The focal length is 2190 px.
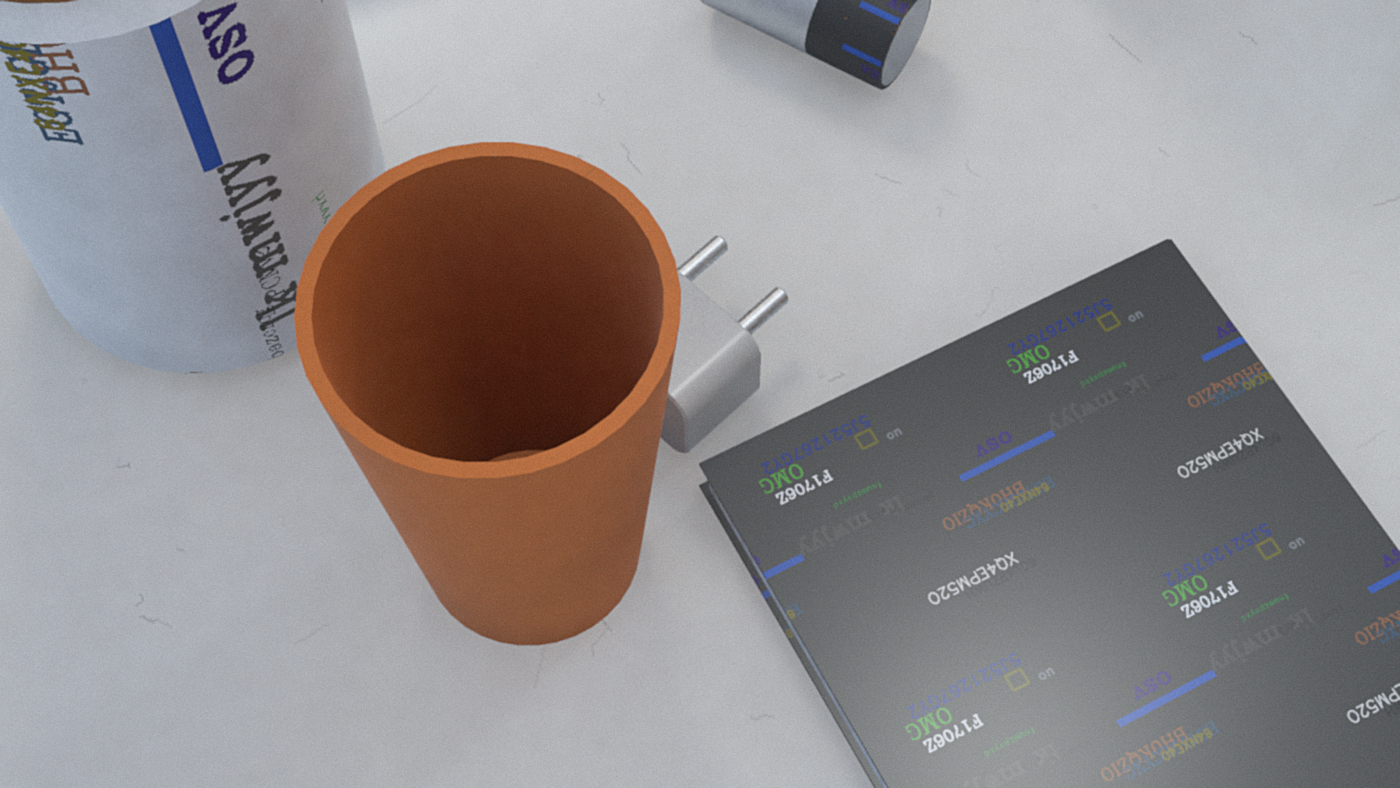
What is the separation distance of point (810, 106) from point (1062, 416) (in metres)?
0.104

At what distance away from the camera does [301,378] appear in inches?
19.41

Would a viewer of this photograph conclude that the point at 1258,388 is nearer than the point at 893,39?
Yes

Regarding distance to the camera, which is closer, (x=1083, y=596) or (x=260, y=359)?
(x=1083, y=596)

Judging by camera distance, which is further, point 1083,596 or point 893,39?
point 893,39

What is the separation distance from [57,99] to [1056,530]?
218mm

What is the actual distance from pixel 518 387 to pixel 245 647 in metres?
0.080

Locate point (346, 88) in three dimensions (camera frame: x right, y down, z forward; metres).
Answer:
(-0.072, -0.062, 0.448)

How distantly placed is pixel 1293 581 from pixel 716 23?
0.638 feet

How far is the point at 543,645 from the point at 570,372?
0.060m

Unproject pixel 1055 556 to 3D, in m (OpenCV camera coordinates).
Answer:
(0.075, 0.034, 0.459)

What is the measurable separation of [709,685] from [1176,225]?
0.157m

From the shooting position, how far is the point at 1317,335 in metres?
0.497

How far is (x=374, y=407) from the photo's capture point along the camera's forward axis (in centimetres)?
42.1

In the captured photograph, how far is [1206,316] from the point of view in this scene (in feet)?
1.592

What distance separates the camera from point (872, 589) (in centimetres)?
45.6

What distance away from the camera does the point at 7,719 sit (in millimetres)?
457

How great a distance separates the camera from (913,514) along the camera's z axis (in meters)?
0.464

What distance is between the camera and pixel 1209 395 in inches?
18.75

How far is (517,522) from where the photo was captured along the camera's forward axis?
0.388m

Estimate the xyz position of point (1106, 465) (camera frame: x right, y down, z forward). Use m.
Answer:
(0.087, 0.015, 0.469)
